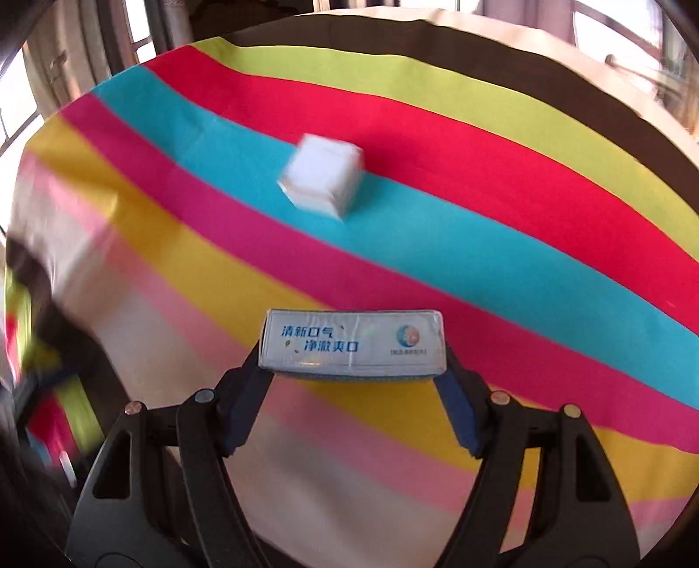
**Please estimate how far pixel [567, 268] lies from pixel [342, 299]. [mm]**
Approximately 167 mm

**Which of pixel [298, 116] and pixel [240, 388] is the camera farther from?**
Pixel [298, 116]

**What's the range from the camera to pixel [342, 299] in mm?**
Approximately 164 mm

